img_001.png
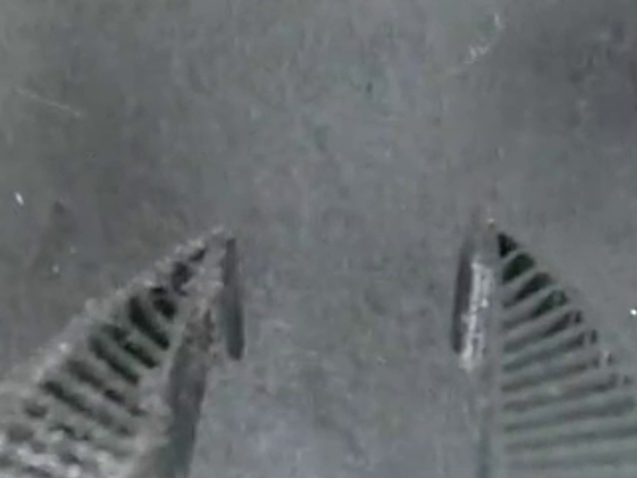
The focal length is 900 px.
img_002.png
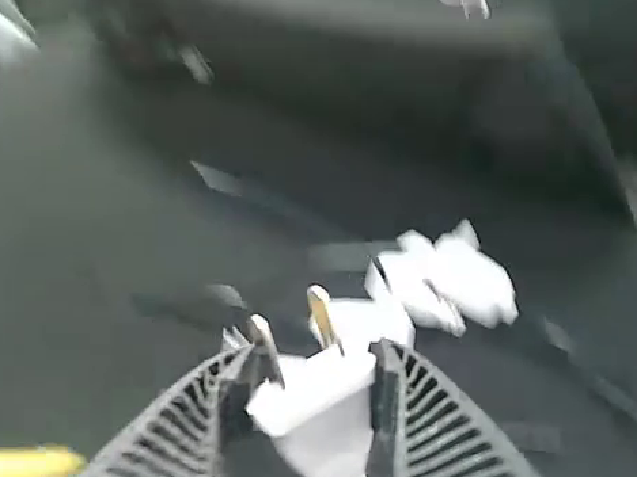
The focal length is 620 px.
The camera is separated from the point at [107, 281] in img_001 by 19.7 centimetres.
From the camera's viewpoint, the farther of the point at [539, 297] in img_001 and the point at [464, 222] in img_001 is the point at [464, 222] in img_001.
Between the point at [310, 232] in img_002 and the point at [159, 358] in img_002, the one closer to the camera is the point at [159, 358] in img_002.
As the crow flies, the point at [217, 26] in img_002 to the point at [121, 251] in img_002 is 19.0 centimetres.
